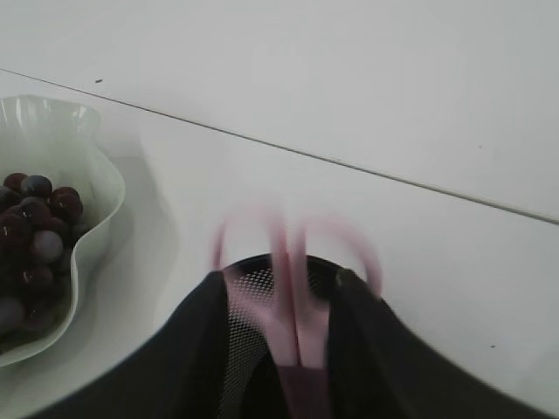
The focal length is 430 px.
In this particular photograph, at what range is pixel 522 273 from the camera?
0.703 ft

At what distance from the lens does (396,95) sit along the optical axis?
29.2 cm

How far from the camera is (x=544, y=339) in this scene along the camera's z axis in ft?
0.650

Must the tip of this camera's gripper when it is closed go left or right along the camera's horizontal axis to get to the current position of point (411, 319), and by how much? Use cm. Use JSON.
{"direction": "right", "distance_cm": 6.7}

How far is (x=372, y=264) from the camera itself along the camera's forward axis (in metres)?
0.237

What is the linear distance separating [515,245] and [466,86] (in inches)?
4.43

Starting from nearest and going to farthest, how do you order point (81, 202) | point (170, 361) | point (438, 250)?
point (170, 361) → point (438, 250) → point (81, 202)

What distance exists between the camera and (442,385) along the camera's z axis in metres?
0.067

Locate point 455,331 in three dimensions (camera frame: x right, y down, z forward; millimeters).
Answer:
(84, 67, 210)

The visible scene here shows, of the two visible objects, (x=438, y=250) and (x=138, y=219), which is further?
(x=138, y=219)

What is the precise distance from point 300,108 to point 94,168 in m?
0.144

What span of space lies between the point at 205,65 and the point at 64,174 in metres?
0.140

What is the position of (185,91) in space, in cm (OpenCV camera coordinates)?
(-7.8, -8.3, 35.1)

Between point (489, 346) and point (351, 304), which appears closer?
point (351, 304)

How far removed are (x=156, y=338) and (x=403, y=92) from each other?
0.829ft

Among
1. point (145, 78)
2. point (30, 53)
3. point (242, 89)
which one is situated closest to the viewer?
point (242, 89)

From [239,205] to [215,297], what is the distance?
0.599ft

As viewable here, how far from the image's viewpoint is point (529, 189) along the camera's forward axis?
23.5 centimetres

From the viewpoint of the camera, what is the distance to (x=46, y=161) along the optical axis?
31.8 cm

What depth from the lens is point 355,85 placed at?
306 mm

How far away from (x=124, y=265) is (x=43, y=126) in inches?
4.71

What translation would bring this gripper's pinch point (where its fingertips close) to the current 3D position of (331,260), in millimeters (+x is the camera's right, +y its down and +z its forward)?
(30, 13, 124)

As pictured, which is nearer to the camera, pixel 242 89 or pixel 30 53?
pixel 242 89

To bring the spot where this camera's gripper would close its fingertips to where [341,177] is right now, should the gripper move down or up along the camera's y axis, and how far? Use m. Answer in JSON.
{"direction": "up", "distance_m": 0.035}

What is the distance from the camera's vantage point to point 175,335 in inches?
3.31

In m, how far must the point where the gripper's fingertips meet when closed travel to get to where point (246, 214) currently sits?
0.157

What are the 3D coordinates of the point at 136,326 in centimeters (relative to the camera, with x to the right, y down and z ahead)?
(-8.6, 7.9, 25.6)
